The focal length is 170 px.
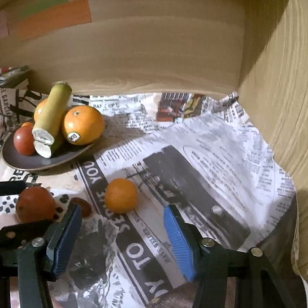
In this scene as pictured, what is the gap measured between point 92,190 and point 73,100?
0.897 ft

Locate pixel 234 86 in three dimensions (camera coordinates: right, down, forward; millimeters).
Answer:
(185, -150, 346)

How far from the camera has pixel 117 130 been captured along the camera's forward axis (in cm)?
31.9

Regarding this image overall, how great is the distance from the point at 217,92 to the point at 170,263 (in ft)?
1.15

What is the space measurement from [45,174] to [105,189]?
0.10 m

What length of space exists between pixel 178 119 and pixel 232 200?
7.76 inches

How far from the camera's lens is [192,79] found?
35.3 centimetres

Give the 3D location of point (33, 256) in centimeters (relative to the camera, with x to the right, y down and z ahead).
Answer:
(-5.0, 4.4, 5.3)

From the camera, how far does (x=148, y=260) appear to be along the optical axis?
0.13 meters

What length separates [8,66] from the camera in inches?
12.38

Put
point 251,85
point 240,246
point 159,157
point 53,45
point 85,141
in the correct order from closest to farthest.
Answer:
point 240,246
point 85,141
point 159,157
point 251,85
point 53,45

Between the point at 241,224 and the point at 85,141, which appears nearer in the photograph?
the point at 241,224

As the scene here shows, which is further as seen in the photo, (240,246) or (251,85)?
(251,85)

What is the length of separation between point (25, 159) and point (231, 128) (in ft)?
1.26

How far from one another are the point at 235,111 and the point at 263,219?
0.763 ft

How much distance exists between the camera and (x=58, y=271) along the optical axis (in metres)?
0.06

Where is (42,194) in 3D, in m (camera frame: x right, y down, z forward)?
(-0.113, 0.041, 0.150)

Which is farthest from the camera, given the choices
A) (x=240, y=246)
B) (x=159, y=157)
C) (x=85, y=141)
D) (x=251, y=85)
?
(x=251, y=85)

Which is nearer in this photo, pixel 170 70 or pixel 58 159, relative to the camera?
pixel 58 159

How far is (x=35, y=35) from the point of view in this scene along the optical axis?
27.6 centimetres

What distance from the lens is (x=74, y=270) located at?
11.9cm

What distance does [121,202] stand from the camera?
6.46 inches

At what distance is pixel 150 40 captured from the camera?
0.998ft
